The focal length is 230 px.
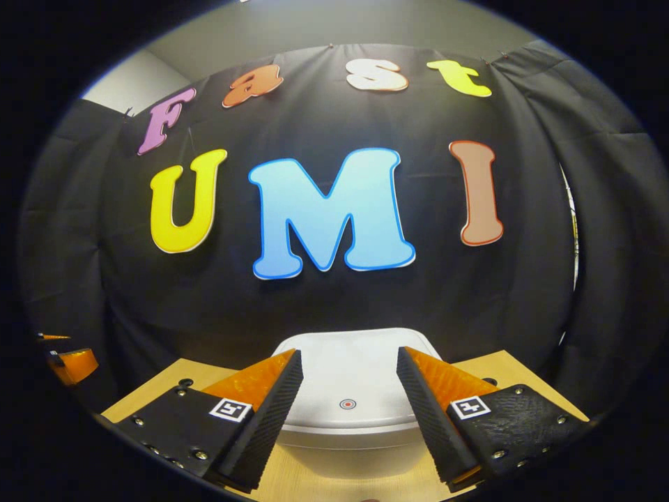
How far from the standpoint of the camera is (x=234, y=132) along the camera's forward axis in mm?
497

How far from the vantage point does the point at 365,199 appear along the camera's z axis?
44.3 cm

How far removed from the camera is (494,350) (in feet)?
1.561

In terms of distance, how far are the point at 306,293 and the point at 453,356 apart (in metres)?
0.451

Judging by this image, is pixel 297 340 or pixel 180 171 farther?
pixel 180 171

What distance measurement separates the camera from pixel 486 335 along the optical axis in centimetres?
47.5

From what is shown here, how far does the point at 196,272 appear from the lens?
51.1cm

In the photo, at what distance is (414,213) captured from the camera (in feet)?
1.472

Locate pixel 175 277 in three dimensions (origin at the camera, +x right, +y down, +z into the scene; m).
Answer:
(-0.463, 0.083, 0.519)

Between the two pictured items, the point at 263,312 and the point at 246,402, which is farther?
the point at 263,312

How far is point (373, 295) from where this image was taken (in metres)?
0.465

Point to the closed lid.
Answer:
[353, 387]

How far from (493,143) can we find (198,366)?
1209mm

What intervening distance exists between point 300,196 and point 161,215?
0.439 m

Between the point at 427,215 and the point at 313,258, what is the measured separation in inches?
10.46

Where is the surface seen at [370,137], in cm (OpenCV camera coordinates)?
(8.0, -30.1, 45.4)

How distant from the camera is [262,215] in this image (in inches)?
18.49

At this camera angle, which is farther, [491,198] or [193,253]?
[193,253]
